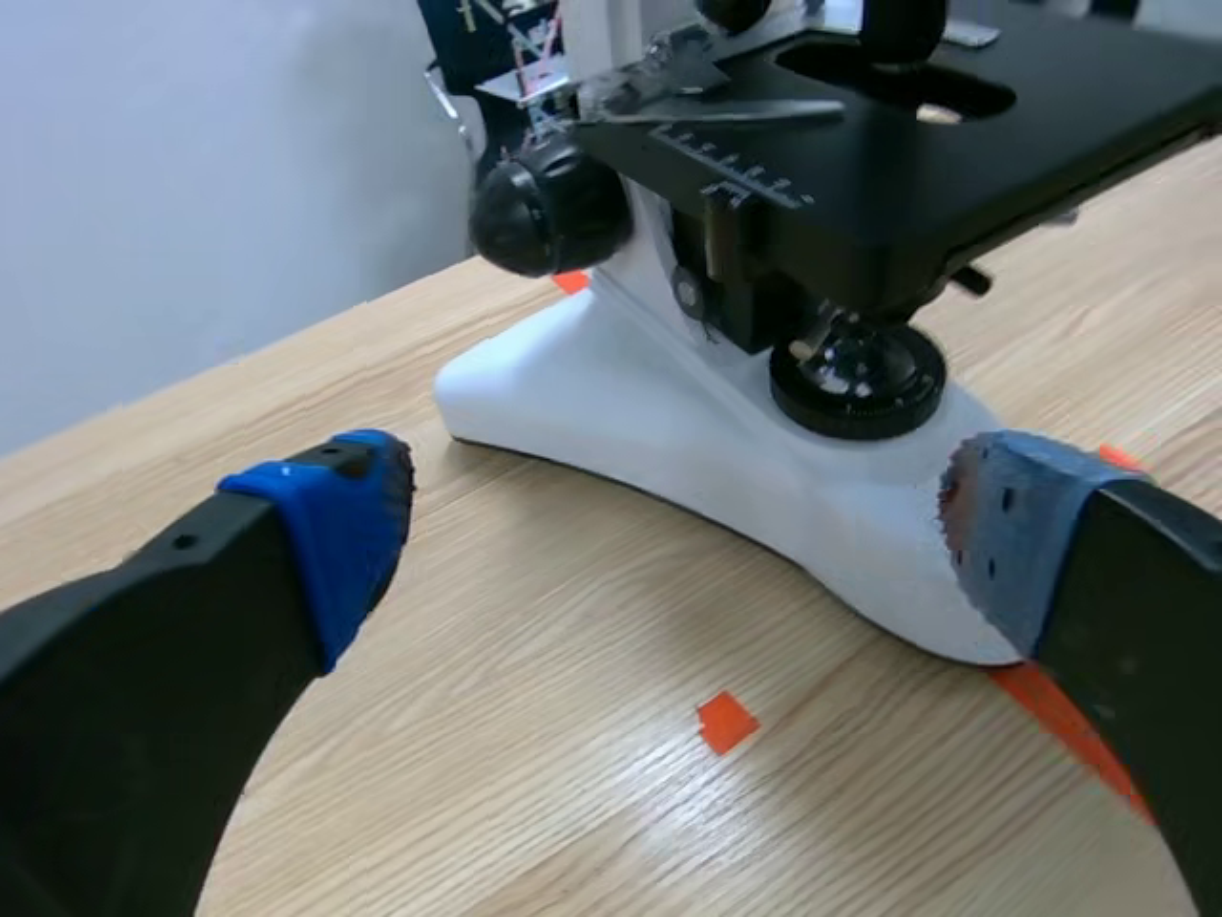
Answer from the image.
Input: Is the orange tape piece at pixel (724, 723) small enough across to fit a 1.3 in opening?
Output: yes
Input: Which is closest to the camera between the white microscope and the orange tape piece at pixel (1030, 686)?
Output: The white microscope is in front.
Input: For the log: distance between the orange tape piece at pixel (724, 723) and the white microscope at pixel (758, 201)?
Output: I get 7.3 in.
